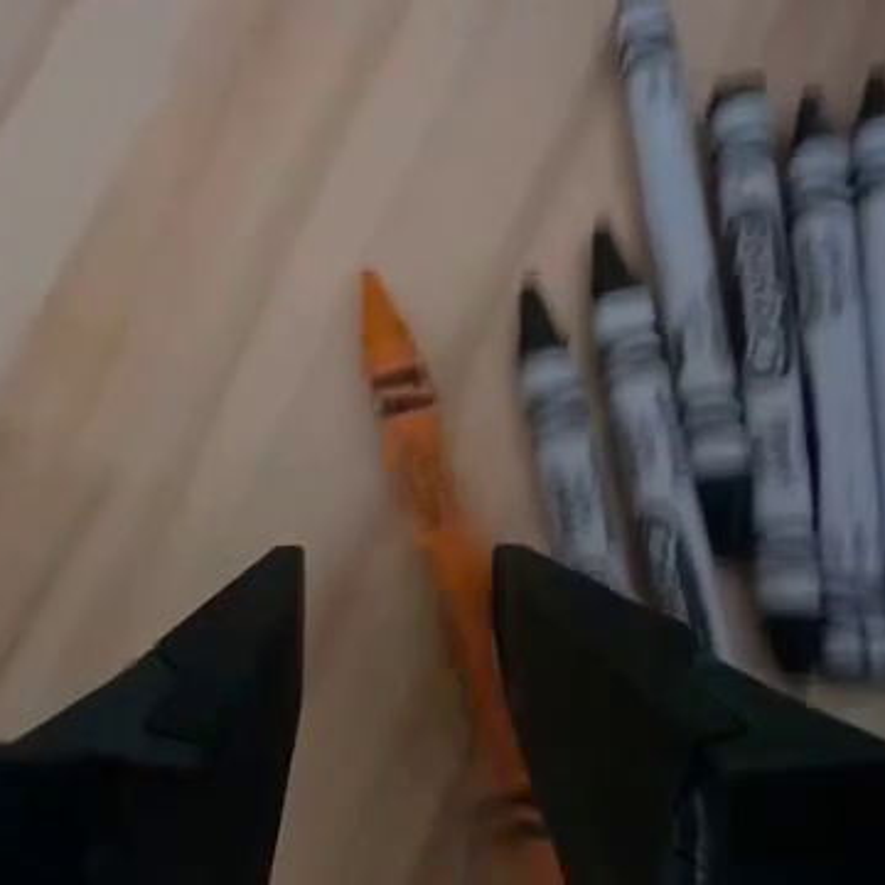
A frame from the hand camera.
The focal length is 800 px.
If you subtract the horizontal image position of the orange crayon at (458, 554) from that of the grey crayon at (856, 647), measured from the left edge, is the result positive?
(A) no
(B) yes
B

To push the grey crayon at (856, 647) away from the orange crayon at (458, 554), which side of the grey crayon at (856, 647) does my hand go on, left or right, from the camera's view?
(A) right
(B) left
B

